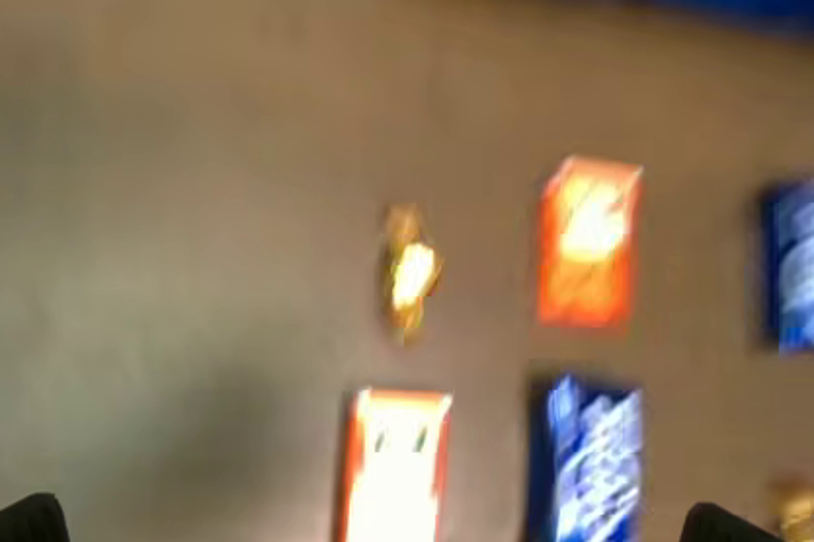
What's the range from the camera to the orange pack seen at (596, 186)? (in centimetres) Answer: 29.8 cm or so.
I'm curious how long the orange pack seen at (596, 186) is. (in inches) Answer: Estimated 3.1 in.
